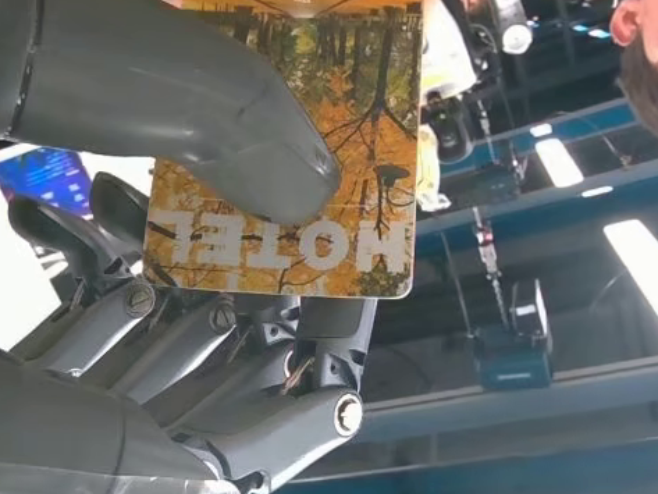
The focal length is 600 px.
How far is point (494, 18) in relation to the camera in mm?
1945

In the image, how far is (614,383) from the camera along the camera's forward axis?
2.27 metres

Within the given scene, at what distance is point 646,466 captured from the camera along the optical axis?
1.93 metres

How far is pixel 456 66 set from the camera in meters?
1.93

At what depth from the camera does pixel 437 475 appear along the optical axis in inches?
84.62

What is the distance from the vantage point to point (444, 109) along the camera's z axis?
2.10 m
